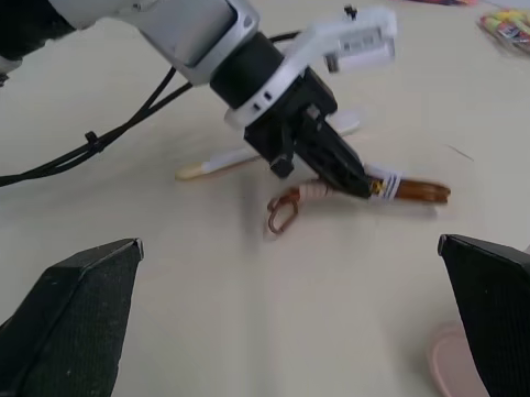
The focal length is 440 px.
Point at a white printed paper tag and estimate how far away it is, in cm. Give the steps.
Pixel: (384, 187)
Edge pixels: (375, 200), (383, 169)
Size in pixels = √((383 - 375)² + (200 - 169)²) = 32 px
Real size ≈ 2.4 cm
Distance = focal length · real size / size in pixels = 440 · 2.4 / 32 = 33.0 cm
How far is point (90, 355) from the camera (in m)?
0.072
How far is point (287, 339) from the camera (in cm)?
25.6
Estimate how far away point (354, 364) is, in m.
0.242
